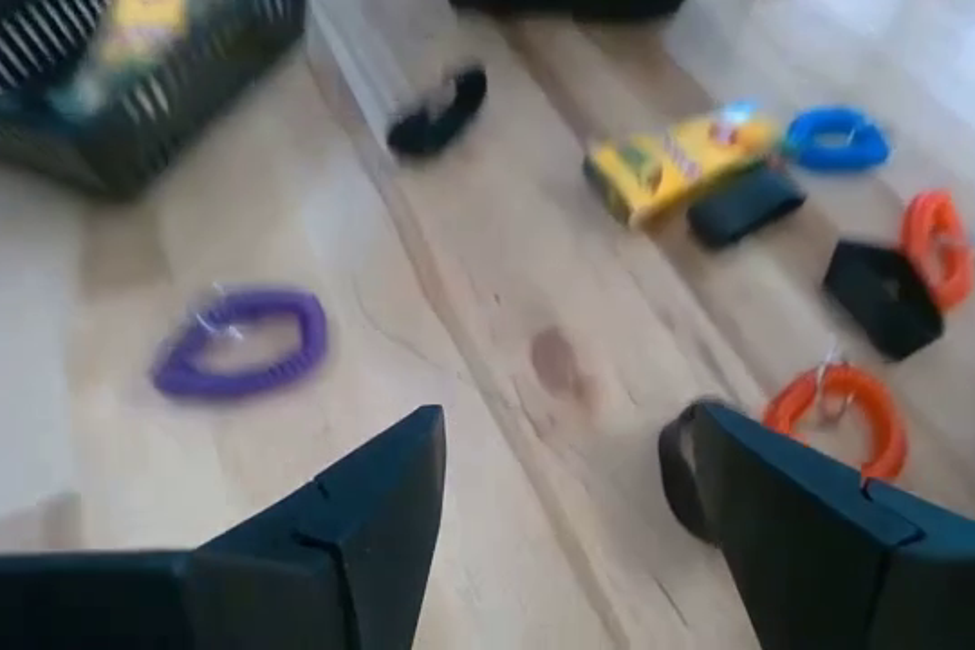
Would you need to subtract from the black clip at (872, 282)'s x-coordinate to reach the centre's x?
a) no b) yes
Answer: b
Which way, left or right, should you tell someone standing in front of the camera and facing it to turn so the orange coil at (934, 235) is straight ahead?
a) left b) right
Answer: a
